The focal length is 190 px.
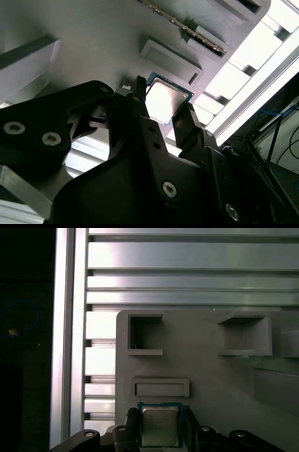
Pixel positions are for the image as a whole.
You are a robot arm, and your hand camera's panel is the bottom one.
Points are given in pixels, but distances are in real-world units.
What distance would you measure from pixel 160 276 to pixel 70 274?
0.103 m

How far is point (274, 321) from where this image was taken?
0.198 m

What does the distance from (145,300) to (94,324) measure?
0.063m

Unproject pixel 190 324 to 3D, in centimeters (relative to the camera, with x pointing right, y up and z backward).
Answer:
(4.4, 1.9, -19.7)

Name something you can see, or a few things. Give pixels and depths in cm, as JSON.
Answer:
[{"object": "low raised ridge", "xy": [161, 388], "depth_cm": 18.5}, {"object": "cpu", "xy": [159, 426], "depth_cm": 14.1}]

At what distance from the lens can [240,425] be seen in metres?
0.192

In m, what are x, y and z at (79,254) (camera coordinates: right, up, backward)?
(-0.080, 0.100, -0.209)

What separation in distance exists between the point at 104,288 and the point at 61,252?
0.212ft

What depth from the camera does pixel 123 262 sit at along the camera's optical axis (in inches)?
8.18

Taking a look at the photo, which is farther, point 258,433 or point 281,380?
point 258,433

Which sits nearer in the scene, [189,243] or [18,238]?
[189,243]

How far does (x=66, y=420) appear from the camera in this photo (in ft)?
0.665

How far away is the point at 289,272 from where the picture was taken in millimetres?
207

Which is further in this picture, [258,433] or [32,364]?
[32,364]

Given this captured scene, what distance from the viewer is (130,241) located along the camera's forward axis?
210mm

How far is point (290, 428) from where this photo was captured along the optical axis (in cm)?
19.2

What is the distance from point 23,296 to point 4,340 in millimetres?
280

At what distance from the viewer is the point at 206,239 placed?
21.0cm
